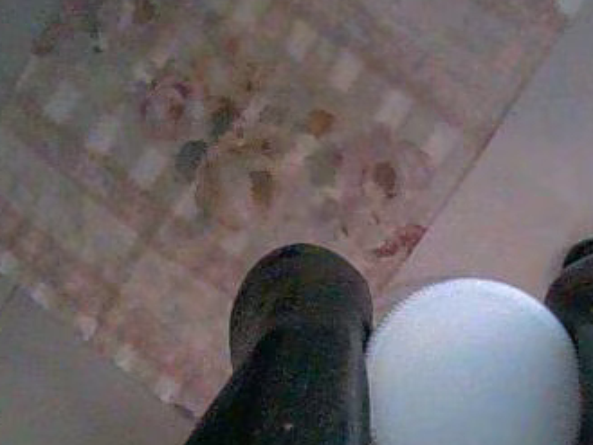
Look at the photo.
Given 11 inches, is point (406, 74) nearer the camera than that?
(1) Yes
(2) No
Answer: (2)
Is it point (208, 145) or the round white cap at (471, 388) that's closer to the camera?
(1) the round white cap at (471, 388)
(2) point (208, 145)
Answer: (1)
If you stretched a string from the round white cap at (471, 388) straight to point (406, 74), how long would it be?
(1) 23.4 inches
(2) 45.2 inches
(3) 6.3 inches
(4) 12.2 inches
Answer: (1)
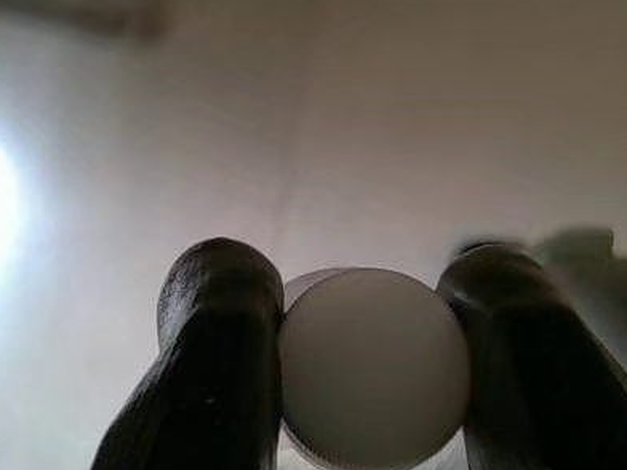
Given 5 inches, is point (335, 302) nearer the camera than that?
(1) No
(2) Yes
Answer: (2)
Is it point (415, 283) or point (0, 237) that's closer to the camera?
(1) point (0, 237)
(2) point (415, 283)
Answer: (2)
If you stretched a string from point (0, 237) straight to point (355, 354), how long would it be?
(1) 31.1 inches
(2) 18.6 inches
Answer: (1)
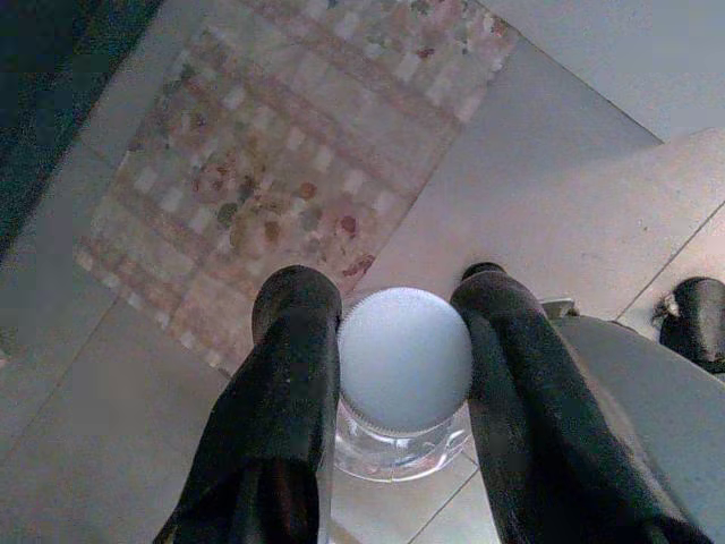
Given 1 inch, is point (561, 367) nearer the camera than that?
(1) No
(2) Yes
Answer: (1)
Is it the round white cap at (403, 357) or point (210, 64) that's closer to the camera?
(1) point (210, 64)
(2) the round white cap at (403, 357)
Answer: (2)
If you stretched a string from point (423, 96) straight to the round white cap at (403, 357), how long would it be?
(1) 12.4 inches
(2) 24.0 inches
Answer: (2)
